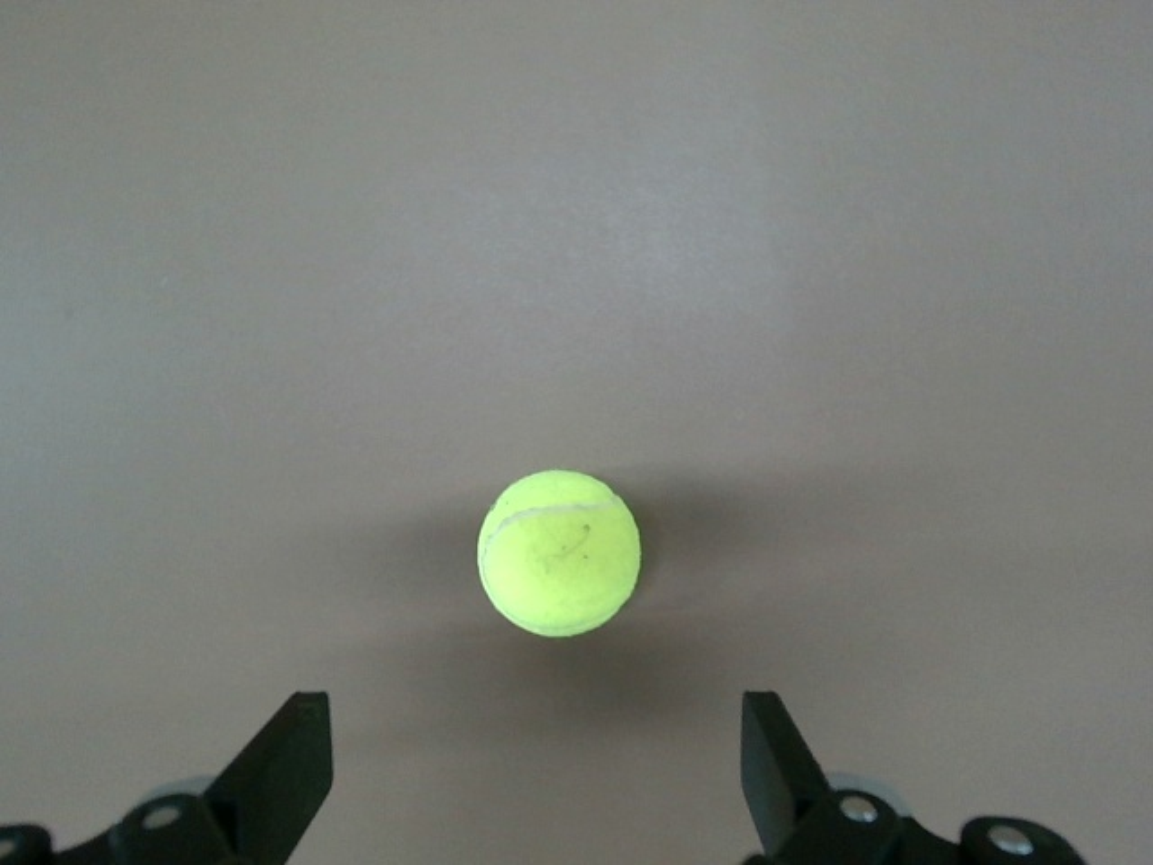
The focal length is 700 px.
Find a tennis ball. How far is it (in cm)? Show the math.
Location: (561, 552)
Edge pixels: (560, 471), (560, 637)
Size in the image = 637 − 471 = 166 px
Real size ≈ 6.3 cm
Distance = focal length × real size / size in the image = 700 × 6.3 / 166 = 26.6 cm
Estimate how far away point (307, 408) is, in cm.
30.5
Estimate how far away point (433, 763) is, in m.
0.320
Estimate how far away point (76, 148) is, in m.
0.295
